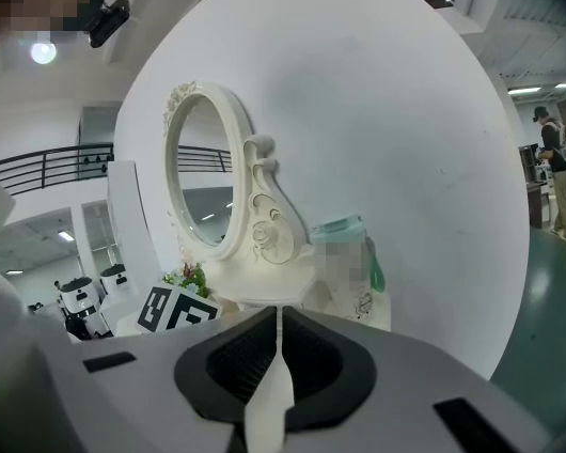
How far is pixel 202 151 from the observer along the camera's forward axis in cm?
52.6

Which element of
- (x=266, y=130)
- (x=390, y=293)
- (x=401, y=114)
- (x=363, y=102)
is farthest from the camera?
(x=266, y=130)

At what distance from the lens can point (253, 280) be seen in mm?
371

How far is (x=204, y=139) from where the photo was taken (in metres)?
0.506

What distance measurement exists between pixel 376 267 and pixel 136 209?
1.644 meters

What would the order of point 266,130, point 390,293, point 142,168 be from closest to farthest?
point 390,293 < point 266,130 < point 142,168

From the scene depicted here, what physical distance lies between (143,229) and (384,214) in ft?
5.242

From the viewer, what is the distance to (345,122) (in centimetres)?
27.5

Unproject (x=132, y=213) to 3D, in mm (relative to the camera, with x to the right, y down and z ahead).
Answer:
(-1252, -119, 1057)

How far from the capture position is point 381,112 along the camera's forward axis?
235 mm

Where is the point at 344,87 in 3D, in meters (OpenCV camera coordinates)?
(0.123, -0.280, 0.254)

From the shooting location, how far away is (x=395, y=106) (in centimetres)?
21.8

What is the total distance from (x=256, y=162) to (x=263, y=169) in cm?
2.1

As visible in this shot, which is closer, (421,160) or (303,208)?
(421,160)

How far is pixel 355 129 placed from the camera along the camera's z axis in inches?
10.62

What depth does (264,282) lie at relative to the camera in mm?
338

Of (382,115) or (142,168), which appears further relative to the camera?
(142,168)

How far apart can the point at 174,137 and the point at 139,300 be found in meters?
1.229

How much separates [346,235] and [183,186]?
716 mm

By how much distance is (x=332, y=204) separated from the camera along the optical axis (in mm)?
328

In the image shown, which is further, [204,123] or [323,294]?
[204,123]

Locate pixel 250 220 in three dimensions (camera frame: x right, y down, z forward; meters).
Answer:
(-0.085, -0.016, 0.414)

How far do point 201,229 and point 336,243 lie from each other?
1.893 ft
